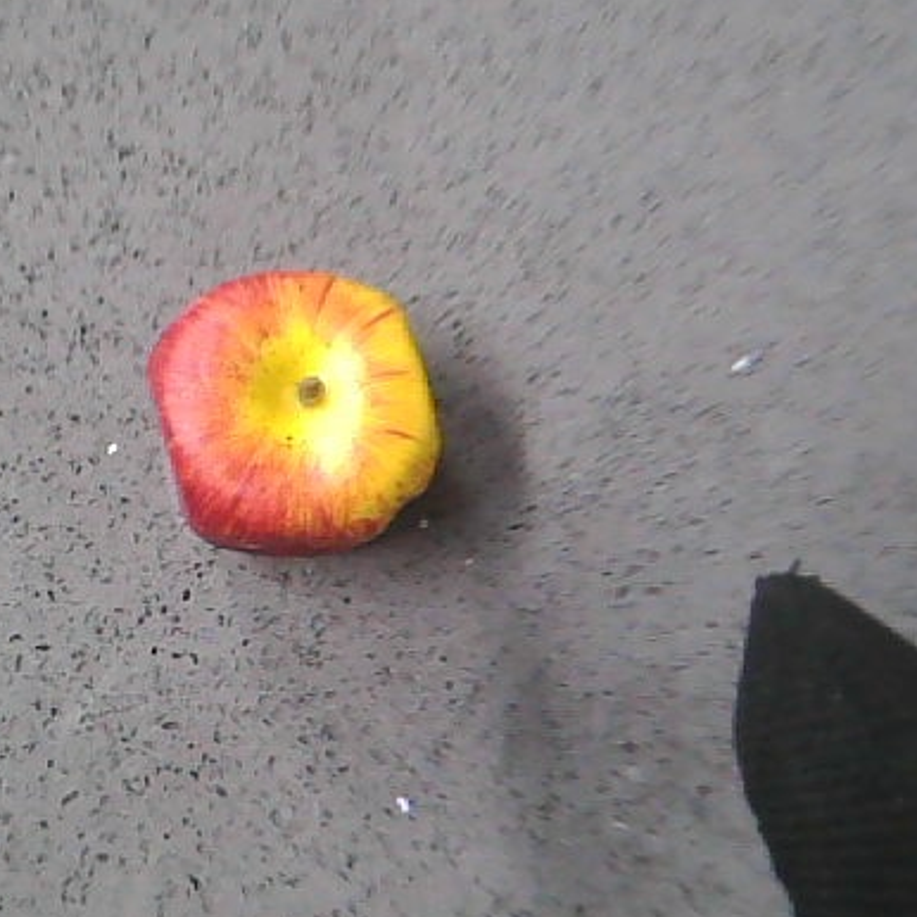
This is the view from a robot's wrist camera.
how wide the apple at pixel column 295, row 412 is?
~5.8 cm
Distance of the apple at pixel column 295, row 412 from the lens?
~25.6 cm
